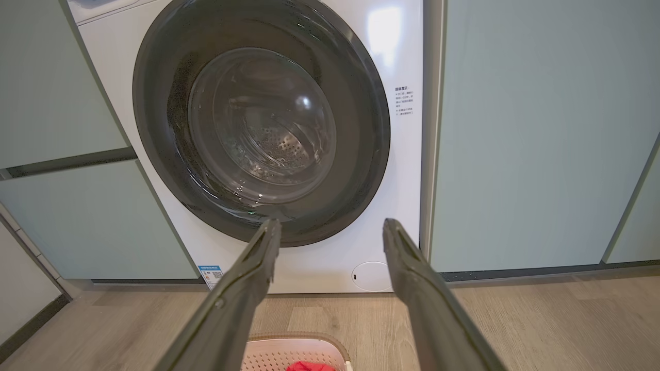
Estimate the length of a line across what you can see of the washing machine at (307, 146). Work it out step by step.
Physical size ≈ 59.9 cm
Edge pixels: (133, 146), (420, 146)
Apparent size = 420 - 133 = 287 px
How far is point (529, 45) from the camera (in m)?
0.407
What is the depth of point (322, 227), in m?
0.548
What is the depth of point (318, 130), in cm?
49.5
